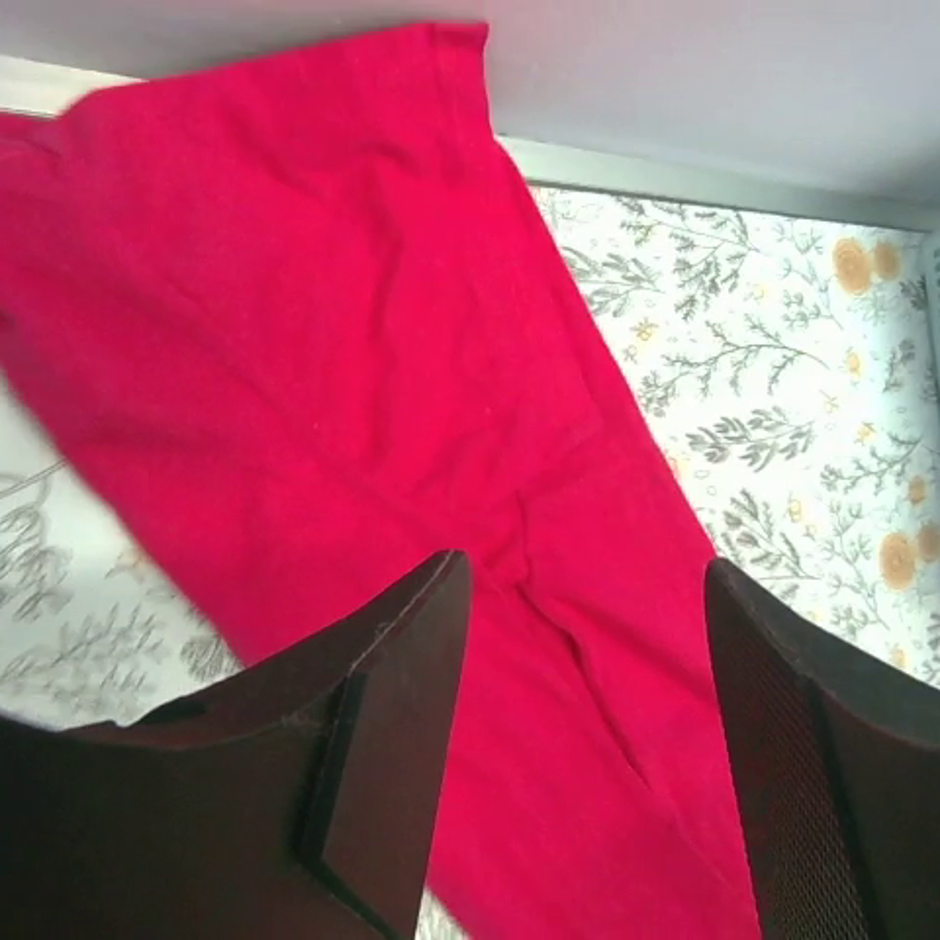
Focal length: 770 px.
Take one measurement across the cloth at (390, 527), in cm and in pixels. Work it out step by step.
Physical size ≈ 22.0 cm
Edges: (202, 610), (642, 417)
Size in pixels = √((642 − 202)² + (610 − 417)²) = 480 px
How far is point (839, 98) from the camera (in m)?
0.385
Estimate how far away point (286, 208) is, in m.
0.305
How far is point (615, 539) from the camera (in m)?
0.383
